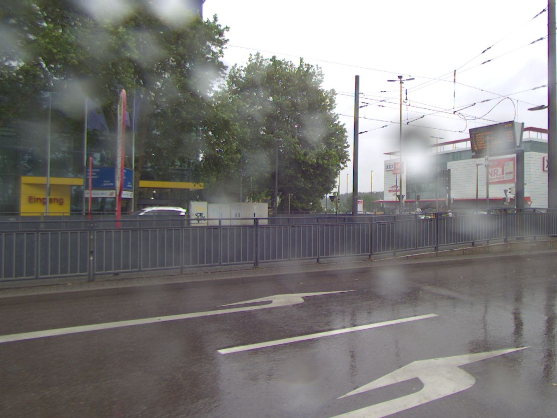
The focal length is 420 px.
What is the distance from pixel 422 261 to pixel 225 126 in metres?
26.6

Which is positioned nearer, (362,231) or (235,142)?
(362,231)

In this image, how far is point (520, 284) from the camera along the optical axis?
476 inches

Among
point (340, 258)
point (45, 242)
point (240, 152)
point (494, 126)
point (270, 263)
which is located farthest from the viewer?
point (240, 152)

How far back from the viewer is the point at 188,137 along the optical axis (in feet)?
118

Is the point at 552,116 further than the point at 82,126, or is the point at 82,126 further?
the point at 82,126

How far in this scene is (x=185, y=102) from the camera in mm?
34265

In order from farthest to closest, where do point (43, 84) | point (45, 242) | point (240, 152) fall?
point (240, 152)
point (43, 84)
point (45, 242)

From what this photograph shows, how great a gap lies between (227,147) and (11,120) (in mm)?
14481

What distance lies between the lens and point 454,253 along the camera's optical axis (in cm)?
1033

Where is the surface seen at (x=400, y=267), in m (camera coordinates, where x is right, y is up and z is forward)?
(2.69, -1.23, 9.00)

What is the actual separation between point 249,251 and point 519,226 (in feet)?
28.5

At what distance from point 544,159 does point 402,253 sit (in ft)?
25.2

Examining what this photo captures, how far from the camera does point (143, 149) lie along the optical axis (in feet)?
141

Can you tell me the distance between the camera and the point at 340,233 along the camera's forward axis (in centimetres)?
918

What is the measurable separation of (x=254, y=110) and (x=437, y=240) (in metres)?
31.9

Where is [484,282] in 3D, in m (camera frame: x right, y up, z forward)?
(5.77, -1.98, 11.23)

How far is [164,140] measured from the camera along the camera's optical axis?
35.6 meters

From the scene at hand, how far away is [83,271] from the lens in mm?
7105

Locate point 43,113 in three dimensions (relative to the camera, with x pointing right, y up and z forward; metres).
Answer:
(-17.73, 7.01, 33.77)

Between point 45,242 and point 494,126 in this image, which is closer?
point 45,242

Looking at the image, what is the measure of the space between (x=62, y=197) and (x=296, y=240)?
50472 millimetres

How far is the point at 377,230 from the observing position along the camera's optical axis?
969 centimetres
